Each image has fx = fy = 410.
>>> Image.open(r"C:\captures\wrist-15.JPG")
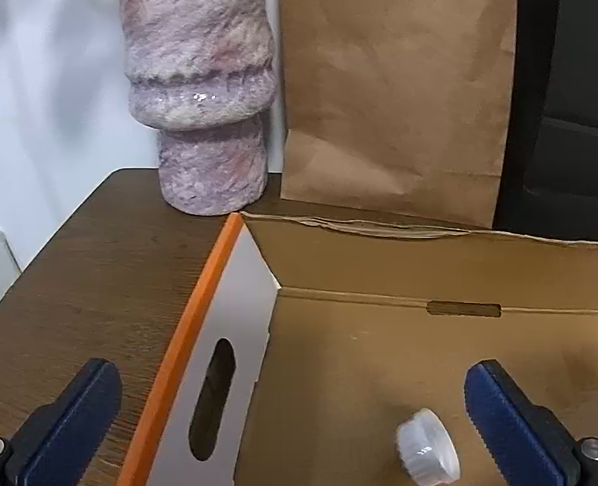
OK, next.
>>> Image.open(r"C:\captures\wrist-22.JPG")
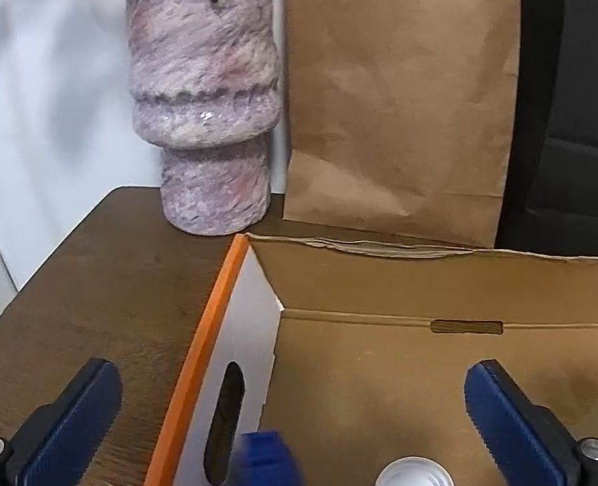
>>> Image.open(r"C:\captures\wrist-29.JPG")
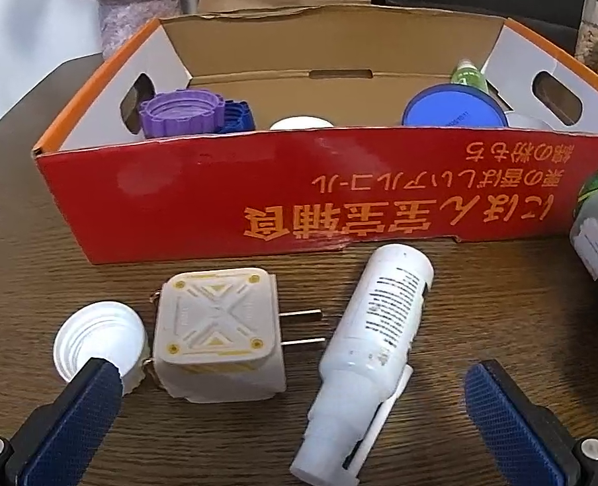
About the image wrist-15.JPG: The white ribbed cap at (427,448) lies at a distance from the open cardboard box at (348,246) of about 13.8 centimetres.
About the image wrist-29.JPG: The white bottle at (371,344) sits 13.0 centimetres from the camera.
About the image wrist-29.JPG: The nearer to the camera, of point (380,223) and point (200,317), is point (200,317).
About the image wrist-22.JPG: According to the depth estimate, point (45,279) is 31.5 centimetres from the camera.
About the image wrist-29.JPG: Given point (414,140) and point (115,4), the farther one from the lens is point (115,4).
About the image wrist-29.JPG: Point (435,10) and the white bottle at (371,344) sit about 31.3 centimetres from each other.
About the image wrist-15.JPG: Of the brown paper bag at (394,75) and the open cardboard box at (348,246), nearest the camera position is the open cardboard box.
